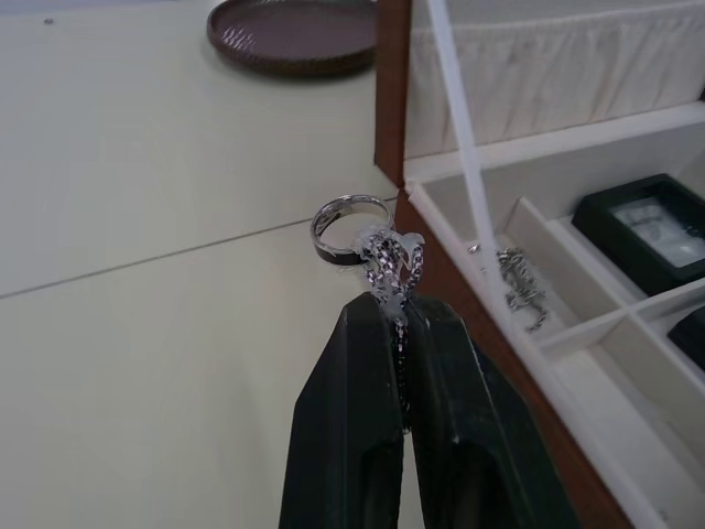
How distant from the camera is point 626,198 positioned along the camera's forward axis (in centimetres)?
26.2

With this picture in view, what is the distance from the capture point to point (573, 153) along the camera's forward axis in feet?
0.773

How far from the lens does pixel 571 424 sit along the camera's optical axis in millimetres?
136

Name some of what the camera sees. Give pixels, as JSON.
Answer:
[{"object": "chain", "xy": [388, 256]}]

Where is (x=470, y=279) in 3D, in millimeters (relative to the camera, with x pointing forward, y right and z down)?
(175, 47, 6)

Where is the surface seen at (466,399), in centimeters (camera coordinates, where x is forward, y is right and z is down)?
(6.2, 1.6, 1.9)

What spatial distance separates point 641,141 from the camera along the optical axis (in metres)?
0.249

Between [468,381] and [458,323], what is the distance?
0.013 m

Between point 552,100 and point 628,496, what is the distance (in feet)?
0.652

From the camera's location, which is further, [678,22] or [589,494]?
[678,22]

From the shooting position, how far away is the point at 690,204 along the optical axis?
26.0 centimetres

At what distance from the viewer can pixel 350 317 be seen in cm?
8.0

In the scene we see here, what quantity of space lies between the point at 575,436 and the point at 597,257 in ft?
0.493

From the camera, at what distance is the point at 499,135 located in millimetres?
238

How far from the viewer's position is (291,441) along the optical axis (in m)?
0.063

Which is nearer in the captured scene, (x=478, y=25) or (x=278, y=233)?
(x=478, y=25)

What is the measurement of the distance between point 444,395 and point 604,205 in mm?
242

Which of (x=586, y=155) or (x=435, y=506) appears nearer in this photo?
(x=435, y=506)
